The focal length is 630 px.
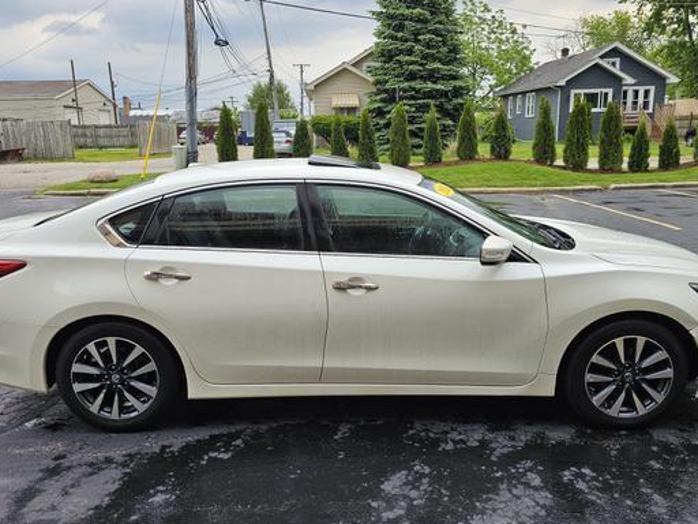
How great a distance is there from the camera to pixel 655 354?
354 cm

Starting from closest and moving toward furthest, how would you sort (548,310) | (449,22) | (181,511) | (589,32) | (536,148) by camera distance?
1. (181,511)
2. (548,310)
3. (536,148)
4. (449,22)
5. (589,32)

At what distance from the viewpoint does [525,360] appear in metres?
3.53

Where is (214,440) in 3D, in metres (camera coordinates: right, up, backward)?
(-0.76, -1.01, -3.59)

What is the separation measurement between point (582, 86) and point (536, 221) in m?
36.3

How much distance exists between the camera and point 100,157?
3290 cm

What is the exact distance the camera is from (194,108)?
1858cm

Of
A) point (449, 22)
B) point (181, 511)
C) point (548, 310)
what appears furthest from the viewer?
point (449, 22)

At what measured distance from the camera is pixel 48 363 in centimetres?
362

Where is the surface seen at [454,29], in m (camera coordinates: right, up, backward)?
(4.72, 10.37, -28.40)

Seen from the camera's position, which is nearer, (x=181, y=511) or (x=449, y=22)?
(x=181, y=511)

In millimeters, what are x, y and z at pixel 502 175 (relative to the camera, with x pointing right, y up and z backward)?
(4414, 2488, -18249)

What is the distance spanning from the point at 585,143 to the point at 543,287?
17.3m

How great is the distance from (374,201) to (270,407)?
4.89 ft

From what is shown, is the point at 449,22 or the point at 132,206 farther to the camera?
the point at 449,22

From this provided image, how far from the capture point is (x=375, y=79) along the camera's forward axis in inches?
1129

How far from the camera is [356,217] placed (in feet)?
11.8

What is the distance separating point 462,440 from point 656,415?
1125 millimetres

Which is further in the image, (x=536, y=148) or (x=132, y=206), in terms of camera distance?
(x=536, y=148)

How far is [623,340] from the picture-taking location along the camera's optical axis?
139 inches

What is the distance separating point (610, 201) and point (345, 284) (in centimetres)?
1262

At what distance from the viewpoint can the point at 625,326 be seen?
11.5ft

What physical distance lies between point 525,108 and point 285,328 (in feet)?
134
